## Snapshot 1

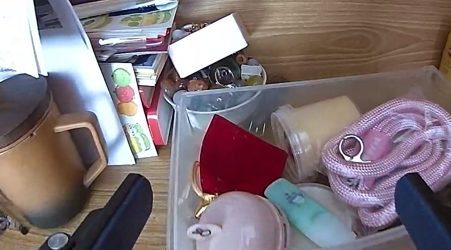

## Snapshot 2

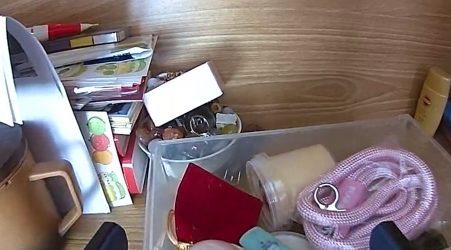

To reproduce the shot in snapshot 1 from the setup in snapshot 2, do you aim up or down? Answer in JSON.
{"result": "down"}

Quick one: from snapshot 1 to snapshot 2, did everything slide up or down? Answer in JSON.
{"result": "down"}

